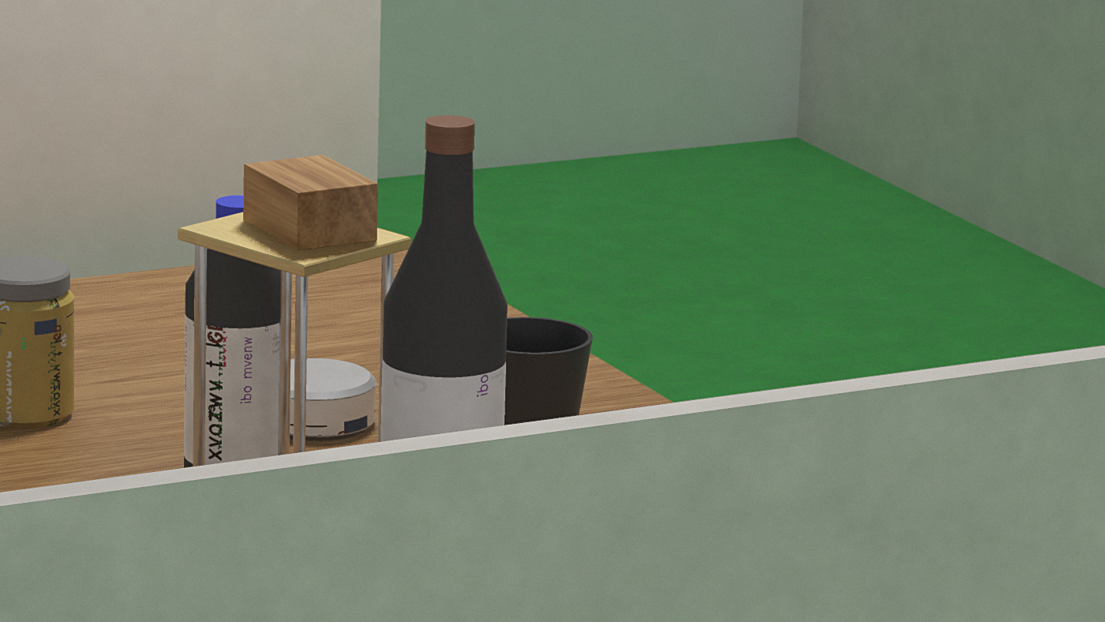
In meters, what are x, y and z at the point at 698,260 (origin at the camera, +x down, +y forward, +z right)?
(-0.074, 6.762, 0.214)

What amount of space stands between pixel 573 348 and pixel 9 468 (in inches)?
15.15

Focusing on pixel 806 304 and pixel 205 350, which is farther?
pixel 806 304

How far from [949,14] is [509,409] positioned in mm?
3998

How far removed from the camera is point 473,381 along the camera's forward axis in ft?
9.265

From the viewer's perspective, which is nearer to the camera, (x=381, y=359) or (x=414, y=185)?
(x=381, y=359)

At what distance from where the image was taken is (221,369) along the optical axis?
3.035 m

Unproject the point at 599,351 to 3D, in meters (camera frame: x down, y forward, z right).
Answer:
(0.055, 6.317, 0.064)

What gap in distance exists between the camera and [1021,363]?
2682 millimetres

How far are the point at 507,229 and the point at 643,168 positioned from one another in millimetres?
426

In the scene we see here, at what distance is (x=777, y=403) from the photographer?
2600 millimetres

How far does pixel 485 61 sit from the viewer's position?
282.20 inches

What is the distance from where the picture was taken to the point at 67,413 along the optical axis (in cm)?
318.5

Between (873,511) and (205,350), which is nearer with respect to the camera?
(873,511)

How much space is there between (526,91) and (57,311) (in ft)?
13.402

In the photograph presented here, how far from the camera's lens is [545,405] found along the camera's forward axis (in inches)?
121.23

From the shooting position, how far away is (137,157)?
3.600m
